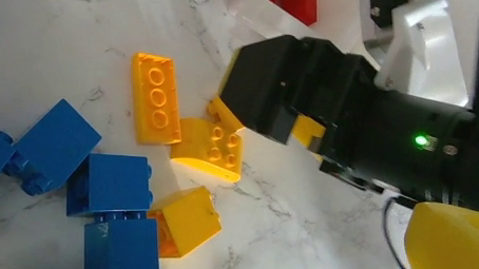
Do we move right or left to line up with the yellow lego at column 155, row 90?
A: right
B: left
B
From the fingertips, how far forward (along the gripper axis) is the yellow brick at column 209, row 148?
A: 81 mm
B: 373 mm
C: 174 mm
D: 38 mm
C
Side offset from my fingertips to the yellow brick at column 209, row 148 in millimeters?
right: 7 mm
